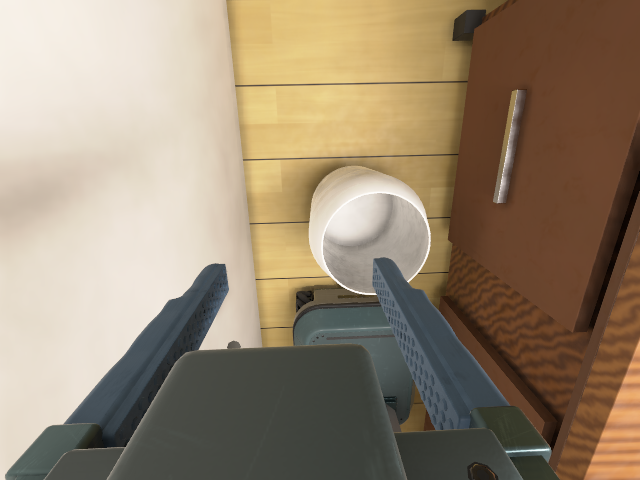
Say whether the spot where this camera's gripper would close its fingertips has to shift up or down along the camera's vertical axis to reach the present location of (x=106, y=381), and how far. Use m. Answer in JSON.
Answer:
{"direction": "down", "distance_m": 0.021}

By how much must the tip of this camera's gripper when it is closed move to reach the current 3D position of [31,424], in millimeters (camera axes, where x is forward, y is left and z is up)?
(80, 229, -134)

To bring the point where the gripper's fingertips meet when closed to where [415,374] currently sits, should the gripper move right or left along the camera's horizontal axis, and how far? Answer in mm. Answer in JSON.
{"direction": "right", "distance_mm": 43}

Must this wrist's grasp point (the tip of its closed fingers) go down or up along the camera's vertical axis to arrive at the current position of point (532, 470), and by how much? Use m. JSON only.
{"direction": "down", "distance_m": 0.027}

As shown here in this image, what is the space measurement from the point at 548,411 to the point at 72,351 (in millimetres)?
890

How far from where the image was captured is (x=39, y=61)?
266mm

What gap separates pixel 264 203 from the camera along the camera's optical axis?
1.130 m

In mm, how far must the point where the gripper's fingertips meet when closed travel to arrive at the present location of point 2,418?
263

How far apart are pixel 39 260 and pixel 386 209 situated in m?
1.032

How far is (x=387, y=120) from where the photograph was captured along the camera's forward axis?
3.443 ft

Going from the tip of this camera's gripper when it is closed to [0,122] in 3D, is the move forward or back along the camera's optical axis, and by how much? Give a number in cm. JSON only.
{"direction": "forward", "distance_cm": 6.4}

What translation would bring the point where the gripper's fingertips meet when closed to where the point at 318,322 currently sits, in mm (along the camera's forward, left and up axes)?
(873, -6, -269)

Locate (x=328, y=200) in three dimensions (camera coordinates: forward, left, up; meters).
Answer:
(0.771, -0.022, 0.102)

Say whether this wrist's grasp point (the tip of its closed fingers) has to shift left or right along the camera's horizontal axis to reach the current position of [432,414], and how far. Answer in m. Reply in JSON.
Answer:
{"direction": "right", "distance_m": 0.044}

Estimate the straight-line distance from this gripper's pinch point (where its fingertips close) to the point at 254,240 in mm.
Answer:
1041

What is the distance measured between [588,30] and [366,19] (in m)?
0.634

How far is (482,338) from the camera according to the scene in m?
0.911

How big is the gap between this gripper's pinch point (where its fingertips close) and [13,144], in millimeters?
266

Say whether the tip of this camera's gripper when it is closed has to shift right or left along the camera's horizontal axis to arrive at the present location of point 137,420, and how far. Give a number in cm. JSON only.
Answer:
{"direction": "left", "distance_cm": 3.6}

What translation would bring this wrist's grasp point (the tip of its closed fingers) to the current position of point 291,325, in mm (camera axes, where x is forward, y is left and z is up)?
(1147, 115, -358)
